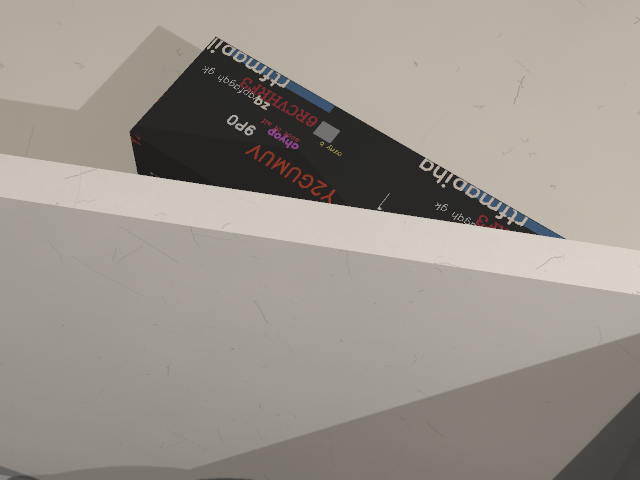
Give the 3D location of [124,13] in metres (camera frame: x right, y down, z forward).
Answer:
(-0.069, -0.080, 0.469)

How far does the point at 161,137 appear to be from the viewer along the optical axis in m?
0.403

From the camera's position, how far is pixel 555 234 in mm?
389

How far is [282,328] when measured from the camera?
0.265 meters

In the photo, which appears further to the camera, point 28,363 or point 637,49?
point 637,49

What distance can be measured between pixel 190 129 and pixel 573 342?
0.186 meters

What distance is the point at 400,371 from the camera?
0.274 metres

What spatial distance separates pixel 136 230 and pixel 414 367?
0.220 feet

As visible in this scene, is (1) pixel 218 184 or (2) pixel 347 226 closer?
(2) pixel 347 226

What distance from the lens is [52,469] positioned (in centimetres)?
37.2

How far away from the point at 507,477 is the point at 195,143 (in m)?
0.146

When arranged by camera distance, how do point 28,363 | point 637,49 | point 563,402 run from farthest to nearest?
point 637,49
point 28,363
point 563,402

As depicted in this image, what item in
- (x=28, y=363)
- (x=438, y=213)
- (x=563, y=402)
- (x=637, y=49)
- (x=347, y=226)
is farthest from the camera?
(x=637, y=49)

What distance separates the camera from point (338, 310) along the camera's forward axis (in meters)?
0.253

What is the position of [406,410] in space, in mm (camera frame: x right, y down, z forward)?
(19, 37, 291)

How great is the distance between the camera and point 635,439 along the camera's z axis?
285mm

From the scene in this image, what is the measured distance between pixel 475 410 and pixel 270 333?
0.050 meters

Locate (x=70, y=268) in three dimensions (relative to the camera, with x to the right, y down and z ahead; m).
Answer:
(-0.048, 0.005, 0.257)

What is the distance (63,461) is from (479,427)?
0.128m

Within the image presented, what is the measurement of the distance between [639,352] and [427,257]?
0.156 ft

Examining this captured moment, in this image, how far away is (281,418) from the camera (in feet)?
1.011

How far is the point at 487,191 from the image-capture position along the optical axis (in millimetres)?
437
